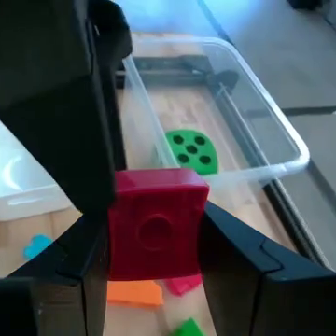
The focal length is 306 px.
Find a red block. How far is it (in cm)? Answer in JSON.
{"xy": [153, 231], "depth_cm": 9.3}
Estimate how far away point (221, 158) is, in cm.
53.8
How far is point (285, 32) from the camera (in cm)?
267.9
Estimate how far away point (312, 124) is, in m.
2.010
